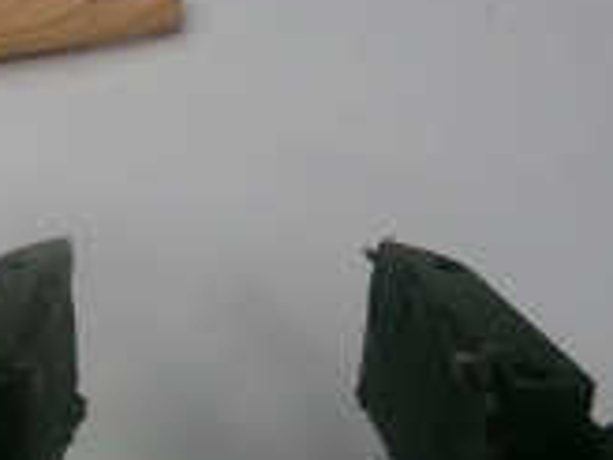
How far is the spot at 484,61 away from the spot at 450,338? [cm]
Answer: roughly 15.1cm
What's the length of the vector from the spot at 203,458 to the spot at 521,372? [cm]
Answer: roughly 9.3cm
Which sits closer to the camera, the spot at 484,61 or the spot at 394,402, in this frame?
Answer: the spot at 394,402
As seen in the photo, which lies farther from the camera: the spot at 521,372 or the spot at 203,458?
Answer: the spot at 203,458
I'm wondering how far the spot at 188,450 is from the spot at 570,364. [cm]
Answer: roughly 9.6cm
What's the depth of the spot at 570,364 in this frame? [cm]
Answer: roughly 7.8cm
